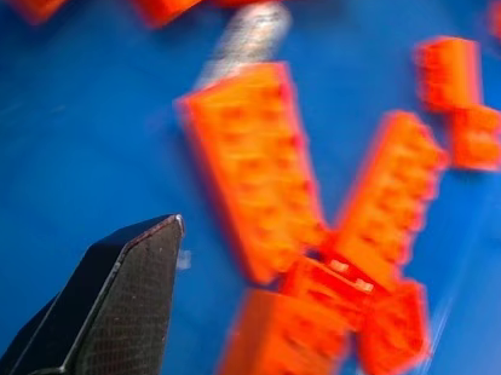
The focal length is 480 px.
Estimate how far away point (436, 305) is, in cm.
19.8
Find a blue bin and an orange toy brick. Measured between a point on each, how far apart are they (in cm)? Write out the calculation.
Blue bin: pixel (38, 142), depth ≈ 11.3 cm
Orange toy brick: pixel (284, 351), depth ≈ 13.5 cm
Gap across the image ≈ 8.2 cm
Depth gap = 13.5 − 11.3 = 2.2 cm
Distance = √(gap across the image² + depth gap²) = √(8.2² + 2.2²) = 8.5 cm
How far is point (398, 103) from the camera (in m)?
0.197
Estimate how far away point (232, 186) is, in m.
0.133
